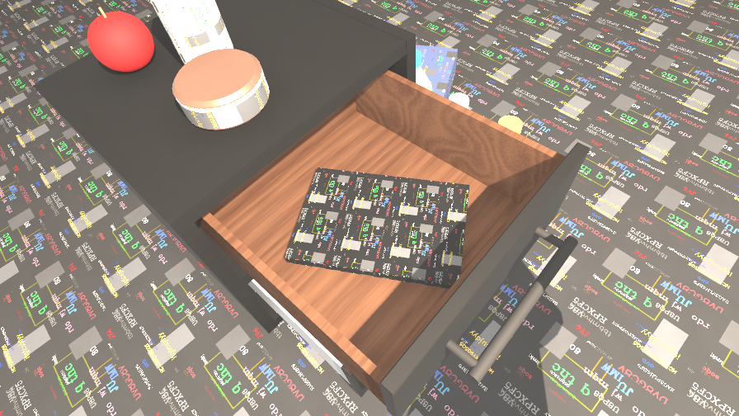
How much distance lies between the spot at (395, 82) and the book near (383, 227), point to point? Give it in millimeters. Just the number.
169
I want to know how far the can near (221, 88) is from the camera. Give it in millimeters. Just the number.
372
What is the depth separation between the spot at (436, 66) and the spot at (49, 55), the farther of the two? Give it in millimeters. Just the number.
241
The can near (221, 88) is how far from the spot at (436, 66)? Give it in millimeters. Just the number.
500
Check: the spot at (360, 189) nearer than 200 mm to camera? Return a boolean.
False
